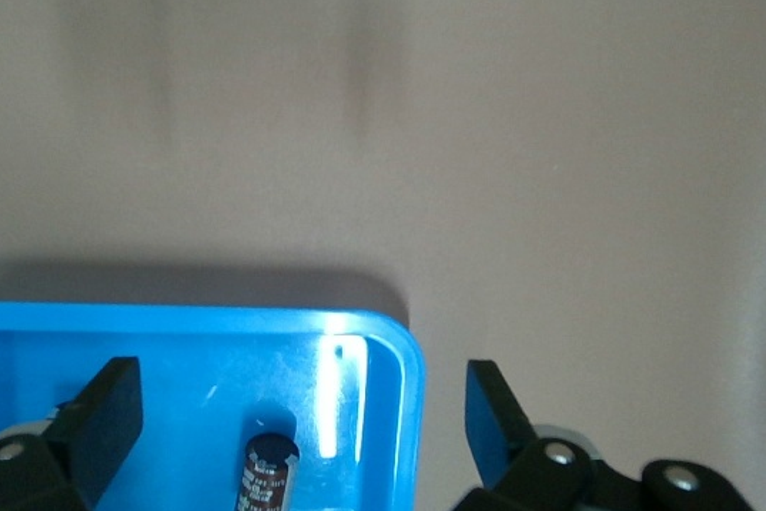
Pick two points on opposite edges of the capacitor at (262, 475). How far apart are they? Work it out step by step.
Physical size ~ 2.7 cm
Edges: (242, 472), (293, 481)
Size in the image = sqrt((293 - 242)**2 + (481 - 472)**2) = 52 px
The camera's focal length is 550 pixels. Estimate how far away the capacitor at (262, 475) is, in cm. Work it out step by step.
Depth = focal length * physical size / size in the image = 550 * 2.7 / 52 = 28.6 cm
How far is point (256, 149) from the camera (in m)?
0.283
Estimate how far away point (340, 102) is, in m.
0.282
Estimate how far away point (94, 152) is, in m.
0.276
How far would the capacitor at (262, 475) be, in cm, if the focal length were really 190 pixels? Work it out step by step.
Depth = focal length * physical size / size in the image = 190 * 2.7 / 52 = 9.9 cm
